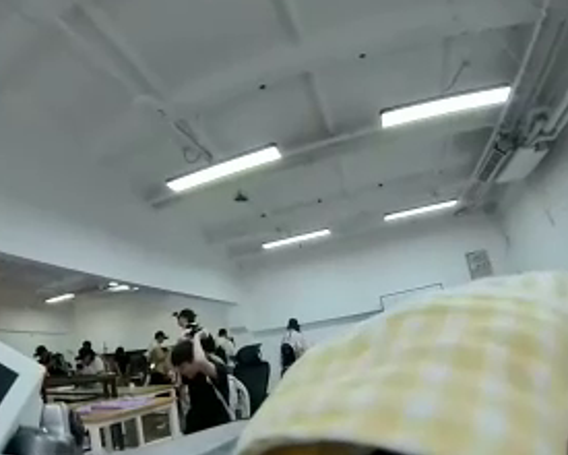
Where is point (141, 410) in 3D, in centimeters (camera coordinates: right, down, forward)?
(-112.4, 138.8, 204.6)

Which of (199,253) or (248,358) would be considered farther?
(199,253)

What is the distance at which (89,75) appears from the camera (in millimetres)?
2614

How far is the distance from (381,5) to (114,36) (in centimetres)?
233.1

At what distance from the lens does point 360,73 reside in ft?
10.03

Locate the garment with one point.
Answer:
(451, 385)

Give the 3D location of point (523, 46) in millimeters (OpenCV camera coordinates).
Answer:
(2467, -1979, 2586)

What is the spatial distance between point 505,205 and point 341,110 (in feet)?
11.87

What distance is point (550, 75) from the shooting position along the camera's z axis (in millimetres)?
2620

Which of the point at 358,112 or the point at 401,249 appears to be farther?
the point at 401,249

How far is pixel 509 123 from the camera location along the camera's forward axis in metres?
3.26

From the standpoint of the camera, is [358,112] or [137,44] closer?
[137,44]

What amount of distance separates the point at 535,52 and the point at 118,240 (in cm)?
514.6

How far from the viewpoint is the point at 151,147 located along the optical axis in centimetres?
357.6

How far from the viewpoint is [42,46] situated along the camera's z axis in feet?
7.26

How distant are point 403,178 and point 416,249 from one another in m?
1.33

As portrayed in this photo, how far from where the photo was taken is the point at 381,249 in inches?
211.62

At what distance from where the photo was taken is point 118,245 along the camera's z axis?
12.098 ft
